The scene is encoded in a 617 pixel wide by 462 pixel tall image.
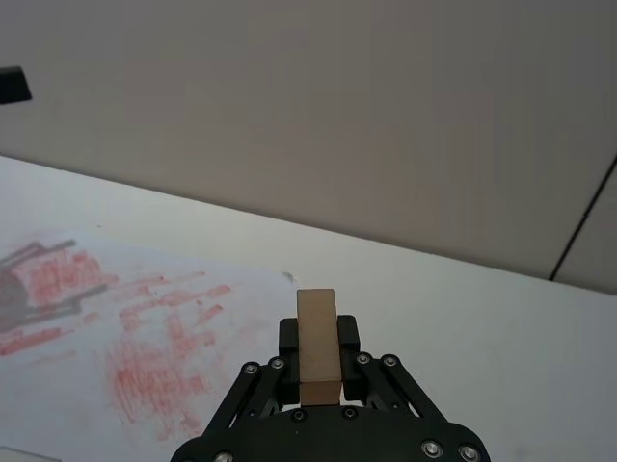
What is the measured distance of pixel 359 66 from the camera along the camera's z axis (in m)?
0.374

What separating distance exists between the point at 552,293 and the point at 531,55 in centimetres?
25.4

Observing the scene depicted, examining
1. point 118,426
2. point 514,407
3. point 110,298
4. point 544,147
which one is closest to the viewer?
point 118,426

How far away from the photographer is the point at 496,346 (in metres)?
0.348

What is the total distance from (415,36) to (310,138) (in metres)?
0.145

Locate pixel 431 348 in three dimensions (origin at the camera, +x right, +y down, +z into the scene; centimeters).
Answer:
(10.7, 10.5, 33.5)

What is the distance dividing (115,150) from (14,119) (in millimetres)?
146

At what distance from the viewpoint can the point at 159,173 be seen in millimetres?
500

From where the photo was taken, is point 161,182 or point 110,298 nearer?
point 110,298

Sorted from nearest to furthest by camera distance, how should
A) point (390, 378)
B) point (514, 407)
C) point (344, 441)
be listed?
point (344, 441)
point (390, 378)
point (514, 407)

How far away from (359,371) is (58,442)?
0.223 m

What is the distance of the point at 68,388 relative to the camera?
270 millimetres

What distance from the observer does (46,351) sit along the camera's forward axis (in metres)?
0.291

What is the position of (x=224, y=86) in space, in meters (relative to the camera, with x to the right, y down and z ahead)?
(-0.096, -0.161, 0.418)

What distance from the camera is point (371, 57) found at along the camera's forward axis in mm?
367

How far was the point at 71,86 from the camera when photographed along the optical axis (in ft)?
1.533

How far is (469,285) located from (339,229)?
165mm

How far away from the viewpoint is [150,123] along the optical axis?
0.466m

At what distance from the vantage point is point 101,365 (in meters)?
0.285

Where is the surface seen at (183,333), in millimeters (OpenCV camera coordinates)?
(-106, 86, 315)

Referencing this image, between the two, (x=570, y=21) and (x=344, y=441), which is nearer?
(x=344, y=441)

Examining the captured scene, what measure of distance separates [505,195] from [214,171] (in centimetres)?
34.2

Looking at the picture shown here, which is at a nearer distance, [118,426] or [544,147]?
[118,426]
